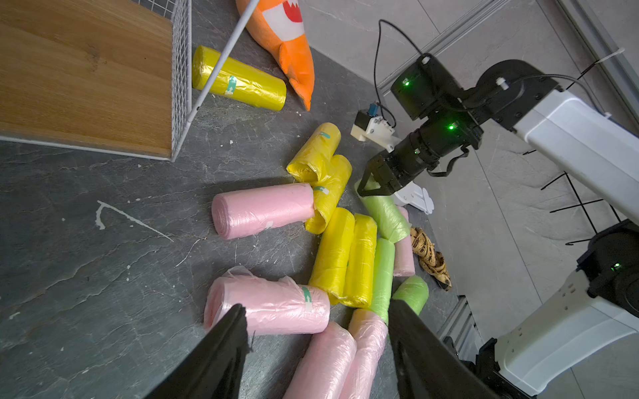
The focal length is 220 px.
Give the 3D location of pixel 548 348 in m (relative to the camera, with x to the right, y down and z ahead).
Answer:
(0.320, 0.206, 0.311)

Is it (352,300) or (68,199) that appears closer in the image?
(68,199)

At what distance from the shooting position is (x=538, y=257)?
1.945 ft

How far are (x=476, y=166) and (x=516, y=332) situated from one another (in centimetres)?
46.8

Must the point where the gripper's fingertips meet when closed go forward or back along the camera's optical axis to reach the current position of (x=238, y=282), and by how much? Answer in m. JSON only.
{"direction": "forward", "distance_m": 0.116}

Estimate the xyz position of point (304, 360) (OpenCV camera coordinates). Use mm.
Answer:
(-17, 183, 257)

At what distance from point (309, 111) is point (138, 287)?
38.6cm

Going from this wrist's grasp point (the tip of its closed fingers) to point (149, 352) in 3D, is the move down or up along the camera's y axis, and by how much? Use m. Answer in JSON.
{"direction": "down", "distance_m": 0.078}

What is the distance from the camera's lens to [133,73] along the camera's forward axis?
0.245 metres

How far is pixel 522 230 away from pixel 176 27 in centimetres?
86.3

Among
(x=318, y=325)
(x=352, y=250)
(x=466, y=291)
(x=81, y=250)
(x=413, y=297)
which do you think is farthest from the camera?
(x=466, y=291)

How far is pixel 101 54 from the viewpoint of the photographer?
231 mm

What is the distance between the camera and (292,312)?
0.240m

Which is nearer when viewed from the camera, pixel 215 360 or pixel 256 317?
pixel 215 360

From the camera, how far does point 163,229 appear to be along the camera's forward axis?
22.6cm

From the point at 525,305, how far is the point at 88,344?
0.885 m

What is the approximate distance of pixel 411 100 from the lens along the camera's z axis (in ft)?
1.049

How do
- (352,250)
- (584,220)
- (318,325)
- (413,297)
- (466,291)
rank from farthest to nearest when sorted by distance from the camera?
(466,291) → (584,220) → (413,297) → (352,250) → (318,325)

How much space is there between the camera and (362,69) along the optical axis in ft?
2.448

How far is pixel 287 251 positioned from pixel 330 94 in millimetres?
395

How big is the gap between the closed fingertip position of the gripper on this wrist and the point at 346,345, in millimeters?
214

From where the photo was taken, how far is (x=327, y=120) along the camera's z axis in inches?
19.96

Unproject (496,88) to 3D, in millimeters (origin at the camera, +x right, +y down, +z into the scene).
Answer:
(206, -111, 258)

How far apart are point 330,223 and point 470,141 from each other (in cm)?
22.2

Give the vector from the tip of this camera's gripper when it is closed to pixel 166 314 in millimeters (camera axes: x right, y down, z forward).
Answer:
(-140, 56, 109)

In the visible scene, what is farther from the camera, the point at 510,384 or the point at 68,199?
the point at 510,384

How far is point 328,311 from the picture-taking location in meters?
0.273
